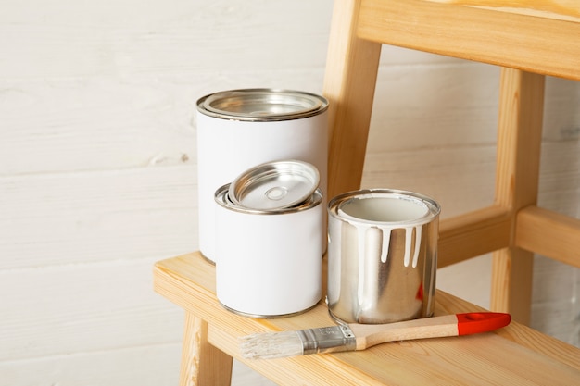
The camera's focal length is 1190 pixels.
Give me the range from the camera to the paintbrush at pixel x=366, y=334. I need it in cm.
~102.8 cm
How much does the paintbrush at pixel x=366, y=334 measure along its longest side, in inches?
~9.3 in
